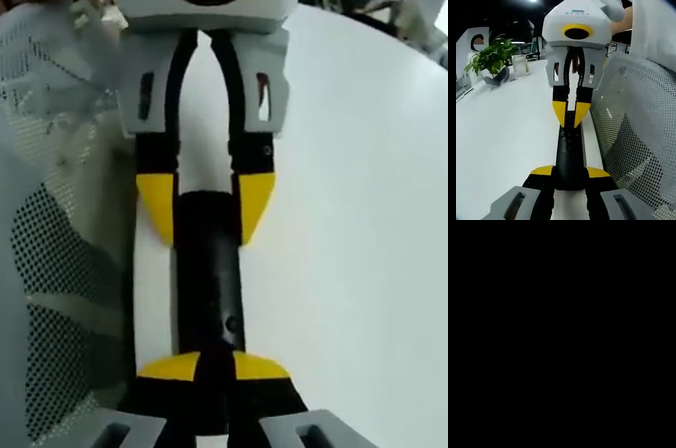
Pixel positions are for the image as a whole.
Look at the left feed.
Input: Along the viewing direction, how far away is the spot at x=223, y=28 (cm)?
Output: 9.5 cm
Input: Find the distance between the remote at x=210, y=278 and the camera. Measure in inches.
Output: 5.3 in
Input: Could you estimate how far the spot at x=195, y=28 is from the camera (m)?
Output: 0.094 m
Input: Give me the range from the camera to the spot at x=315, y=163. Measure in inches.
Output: 7.8 in
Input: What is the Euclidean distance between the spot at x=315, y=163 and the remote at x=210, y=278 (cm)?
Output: 13.7 cm
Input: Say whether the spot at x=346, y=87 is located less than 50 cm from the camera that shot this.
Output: yes
